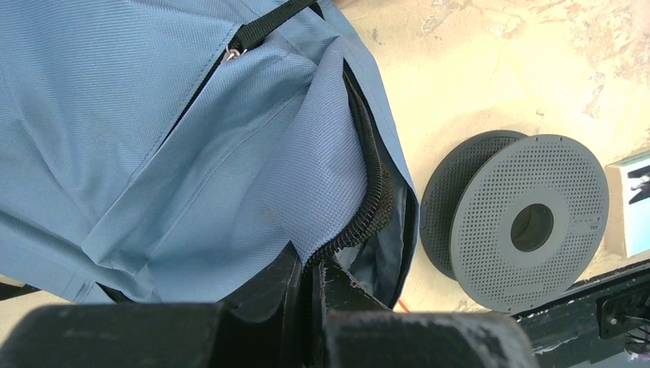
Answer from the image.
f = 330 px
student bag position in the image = (152,130)
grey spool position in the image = (490,229)
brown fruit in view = NO
